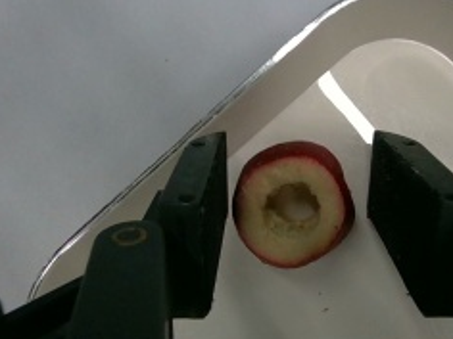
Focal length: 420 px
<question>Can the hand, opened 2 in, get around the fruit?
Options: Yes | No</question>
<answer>Yes</answer>
